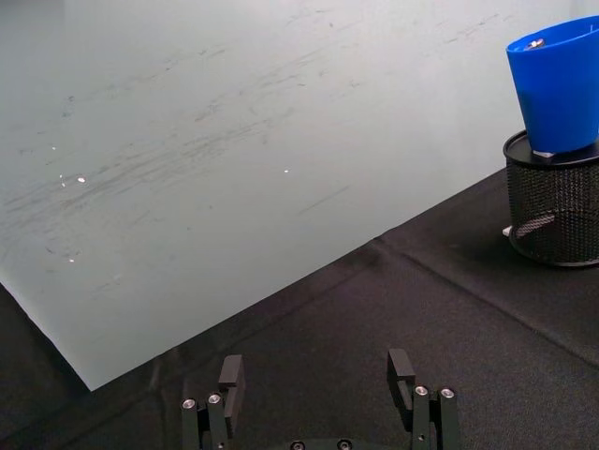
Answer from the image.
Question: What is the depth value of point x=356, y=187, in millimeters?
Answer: Point x=356, y=187 sits about 773 mm away.

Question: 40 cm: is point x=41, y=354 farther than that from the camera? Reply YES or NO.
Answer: YES

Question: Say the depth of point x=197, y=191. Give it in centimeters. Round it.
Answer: The depth is 67 cm.

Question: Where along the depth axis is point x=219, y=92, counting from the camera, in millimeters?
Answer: 631 mm.

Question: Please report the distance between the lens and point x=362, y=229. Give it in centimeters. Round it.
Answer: It's 81 cm away.

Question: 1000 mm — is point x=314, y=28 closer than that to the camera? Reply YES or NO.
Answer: YES

